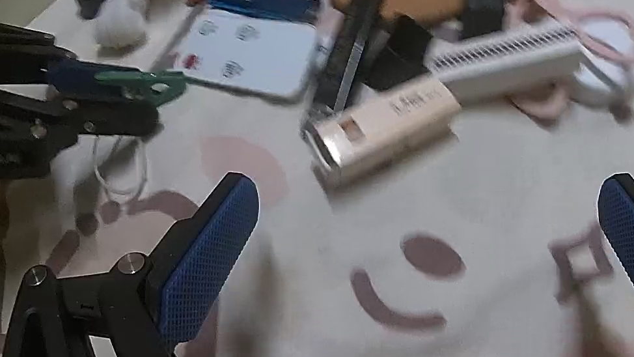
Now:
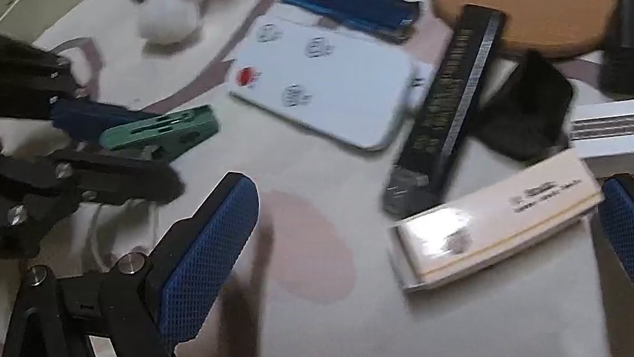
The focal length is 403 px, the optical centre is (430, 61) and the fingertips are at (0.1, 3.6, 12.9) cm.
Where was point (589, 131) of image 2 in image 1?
[443, 62]
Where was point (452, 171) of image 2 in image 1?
[350, 105]
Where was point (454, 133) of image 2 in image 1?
[349, 77]
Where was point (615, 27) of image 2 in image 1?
out of view
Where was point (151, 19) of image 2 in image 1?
[106, 25]
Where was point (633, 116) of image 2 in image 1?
[476, 50]
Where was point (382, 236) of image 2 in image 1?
[305, 156]
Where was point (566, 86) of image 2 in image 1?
[425, 33]
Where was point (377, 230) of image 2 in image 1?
[301, 153]
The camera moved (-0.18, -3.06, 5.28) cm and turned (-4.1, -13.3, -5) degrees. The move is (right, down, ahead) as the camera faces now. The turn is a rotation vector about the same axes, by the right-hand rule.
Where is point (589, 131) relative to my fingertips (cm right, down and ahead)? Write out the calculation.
Match in image 1: (443, 62)
Lens distortion: small
With the camera's turn undone = (443, 62) rotated by (4.1, 13.3, 5) degrees = (540, 38)
Shift in y = 38 − 131 = -93 px
Pixels from centre = 38 − 61 = -23 px
Depth = (focal length × move down − pixels from centre × move ahead) / shift = (403 × (-3.06) − (-23) × 5.28) / (-93) = (-1233.18 − (-121.44)) / (-93) = -1111.74 / (-93) = 12.0 cm
Right of the camera ≈ 5.0 cm
Down from the camera ≈ 2.2 cm
Offset = (right, down, depth) − fingertips = (5.0, 2.2, 12.0) − (0.1, 3.6, 12.9) = (4.9, -1.4, -0.9) cm
Between the fingers? maybe
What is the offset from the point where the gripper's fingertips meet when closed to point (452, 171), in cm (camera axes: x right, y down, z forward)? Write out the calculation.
Match in image 1: (350, 105)
Lens distortion: small
With the camera's turn undone = (350, 105) rotated by (4.1, 13.3, 5) degrees = (442, 72)
Shift in y = 72 − 171 = -99 px
Pixels from centre = 72 − 61 = 11 px
Depth = (focal length × move down − pixels from centre × move ahead) / shift = (403 × (-3.06) − 11 × 5.28) / (-99) = (-1233.18 − 58.08) / (-99) = -1291.26 / (-99) = 13.0 cm
Right of the camera = (x − centre x) × depth / focal length = (452 − 430) × 13.0 / 403 = 0.7 cm
Down from the camera = (y − centre y) × depth / focal length = (171 − 61) × 13.0 / 403 = 3.5 cm
Offset = (right, down, depth) − fingertips = (0.7, 3.5, 13.0) − (0.1, 3.6, 12.9) = (0.6, -0.1, 0.1) cm
Between the fingers? yes
